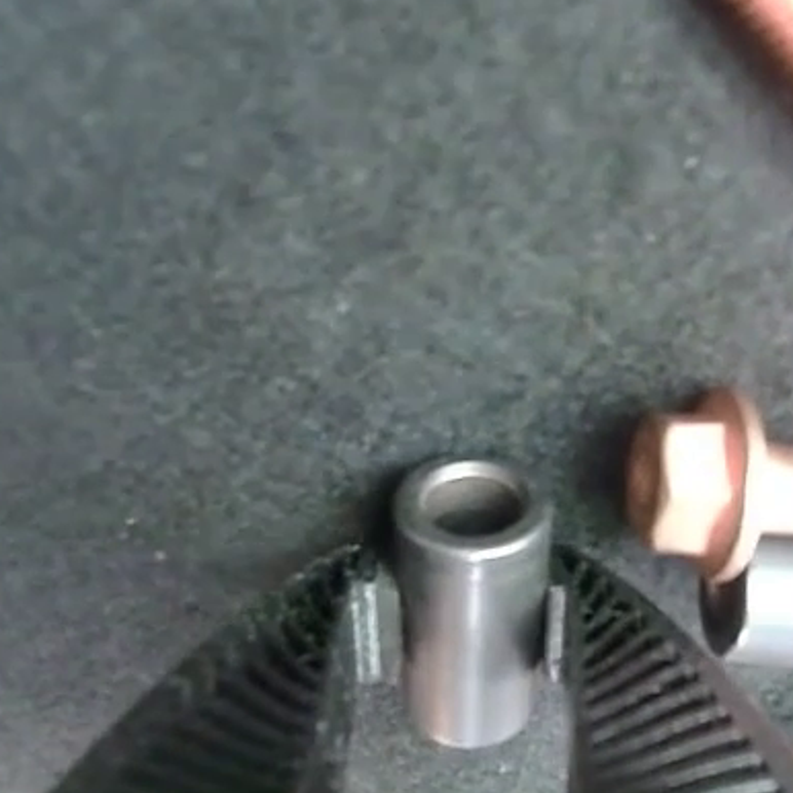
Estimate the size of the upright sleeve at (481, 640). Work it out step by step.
Physical size ≈ 3.9 cm
Opposite edges: (466, 460), (491, 745)
Apparent size = √((491 - 466)² + (745 - 460)²) = 286 px
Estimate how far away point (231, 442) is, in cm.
12.1
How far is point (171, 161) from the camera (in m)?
0.10
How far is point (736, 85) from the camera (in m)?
0.09
